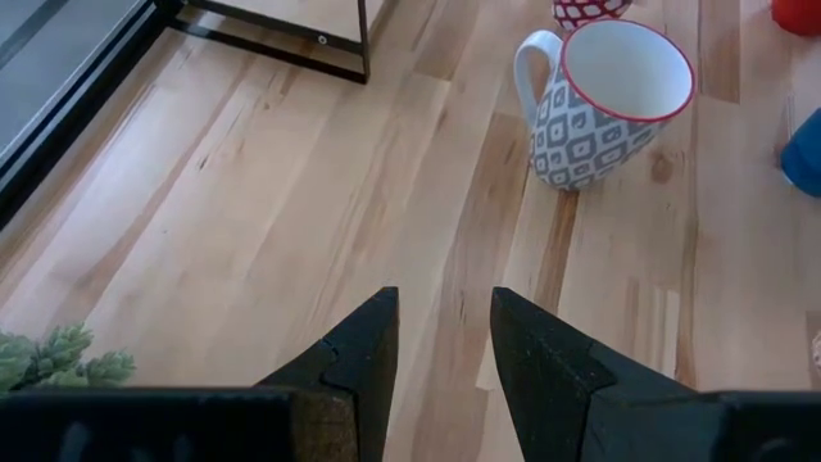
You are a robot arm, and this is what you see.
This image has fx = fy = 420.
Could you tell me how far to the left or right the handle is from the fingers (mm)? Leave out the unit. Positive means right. 76
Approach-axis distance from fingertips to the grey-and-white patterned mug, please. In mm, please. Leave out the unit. 218
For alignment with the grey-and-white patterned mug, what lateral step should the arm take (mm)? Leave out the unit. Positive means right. 137
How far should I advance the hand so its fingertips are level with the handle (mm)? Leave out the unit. 208
